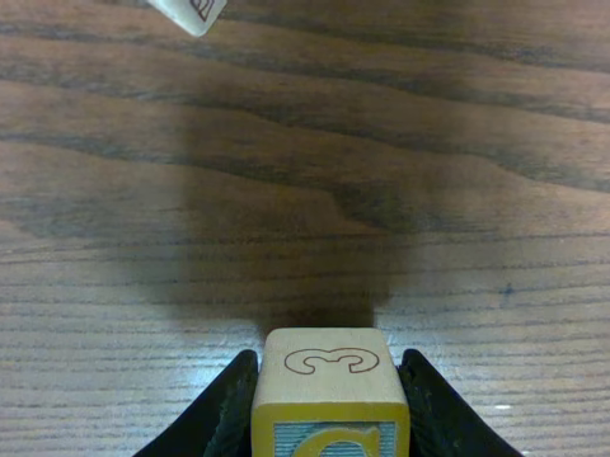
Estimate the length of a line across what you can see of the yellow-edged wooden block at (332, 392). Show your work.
Physical span ≈ 2.7 cm
Edges: (256, 392), (403, 392)
Apparent span = 403 - 256 = 147 px
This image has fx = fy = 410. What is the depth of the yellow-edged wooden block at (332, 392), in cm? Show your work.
Distance = focal length × physical span / apparent span = 410 × 2.7 / 147 = 7.5 cm
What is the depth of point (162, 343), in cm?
11.0
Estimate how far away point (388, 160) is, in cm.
10.6
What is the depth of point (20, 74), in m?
0.096
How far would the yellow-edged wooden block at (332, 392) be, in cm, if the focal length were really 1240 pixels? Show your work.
Distance = focal length × physical span / apparent span = 1240 × 2.7 / 147 = 22.8 cm
